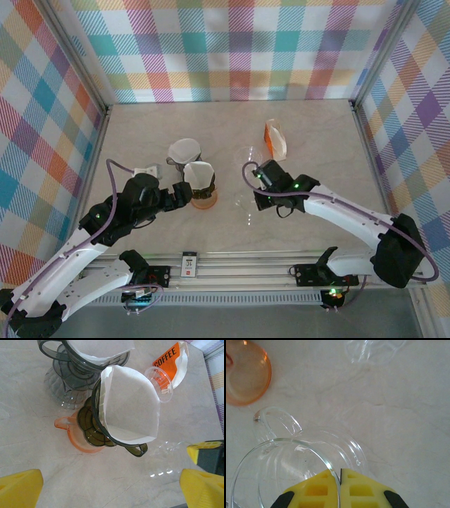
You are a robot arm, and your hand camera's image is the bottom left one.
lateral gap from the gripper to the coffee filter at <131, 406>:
right by 3 cm
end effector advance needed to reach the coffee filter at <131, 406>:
14 cm
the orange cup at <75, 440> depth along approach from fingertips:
19 cm
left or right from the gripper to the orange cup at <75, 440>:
left
